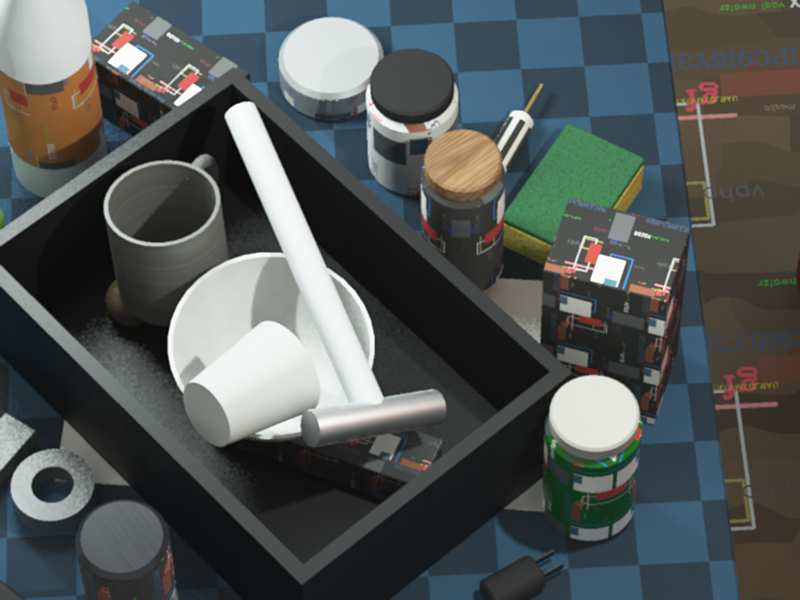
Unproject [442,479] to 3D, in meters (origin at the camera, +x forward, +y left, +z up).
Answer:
(2.327, -0.030, -0.128)

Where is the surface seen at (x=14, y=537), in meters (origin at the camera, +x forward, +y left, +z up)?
(2.436, 0.288, -0.177)

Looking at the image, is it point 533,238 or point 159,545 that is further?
point 533,238

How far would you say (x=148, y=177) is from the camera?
247.3 cm

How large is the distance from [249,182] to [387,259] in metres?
0.181

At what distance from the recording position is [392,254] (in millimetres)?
2469

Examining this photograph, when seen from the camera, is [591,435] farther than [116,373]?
No

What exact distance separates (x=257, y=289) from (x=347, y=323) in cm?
9.8

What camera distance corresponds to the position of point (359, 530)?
2296mm

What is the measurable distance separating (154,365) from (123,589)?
0.271m

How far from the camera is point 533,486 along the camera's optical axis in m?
2.453

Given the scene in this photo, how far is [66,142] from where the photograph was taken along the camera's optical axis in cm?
254.9

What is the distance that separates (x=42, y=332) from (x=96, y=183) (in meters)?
0.137

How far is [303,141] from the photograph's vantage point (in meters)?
2.486

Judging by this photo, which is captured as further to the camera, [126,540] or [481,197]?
[481,197]

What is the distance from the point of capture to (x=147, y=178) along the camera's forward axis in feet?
8.116

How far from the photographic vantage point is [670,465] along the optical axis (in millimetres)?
2464
